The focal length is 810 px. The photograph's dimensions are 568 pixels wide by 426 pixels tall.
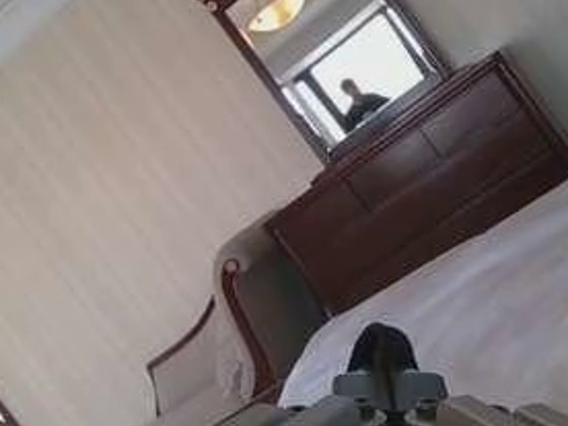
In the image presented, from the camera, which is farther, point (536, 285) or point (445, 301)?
point (445, 301)

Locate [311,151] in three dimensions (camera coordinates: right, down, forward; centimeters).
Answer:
(13.0, -28.0, 363.1)

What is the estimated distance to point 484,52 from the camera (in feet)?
10.87

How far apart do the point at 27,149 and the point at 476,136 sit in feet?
7.51

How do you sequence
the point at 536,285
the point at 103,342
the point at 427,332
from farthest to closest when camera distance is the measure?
the point at 103,342 > the point at 427,332 > the point at 536,285

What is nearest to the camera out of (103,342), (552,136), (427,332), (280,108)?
(427,332)

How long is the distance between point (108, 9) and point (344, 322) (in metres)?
2.66

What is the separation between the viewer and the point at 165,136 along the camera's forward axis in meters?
3.85

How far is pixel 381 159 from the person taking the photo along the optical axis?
3.07 metres

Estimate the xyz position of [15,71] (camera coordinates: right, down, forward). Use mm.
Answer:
(-1298, -694, 4010)

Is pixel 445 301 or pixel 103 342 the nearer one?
pixel 445 301

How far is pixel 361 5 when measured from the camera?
339.3 centimetres

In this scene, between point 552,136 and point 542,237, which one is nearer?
point 542,237

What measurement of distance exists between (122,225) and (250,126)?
0.85 meters

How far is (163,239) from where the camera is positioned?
398.7 cm

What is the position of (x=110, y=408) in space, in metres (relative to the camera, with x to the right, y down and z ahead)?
(-0.902, 1.022, 4.315)

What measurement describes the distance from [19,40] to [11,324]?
148.7 cm

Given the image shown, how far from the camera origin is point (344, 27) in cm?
343.5

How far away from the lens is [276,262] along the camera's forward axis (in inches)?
132.38

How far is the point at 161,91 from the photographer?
3.81 m

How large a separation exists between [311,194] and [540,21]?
1.18m

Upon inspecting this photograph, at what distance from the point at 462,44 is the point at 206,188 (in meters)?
1.36

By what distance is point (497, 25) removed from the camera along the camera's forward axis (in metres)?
3.28
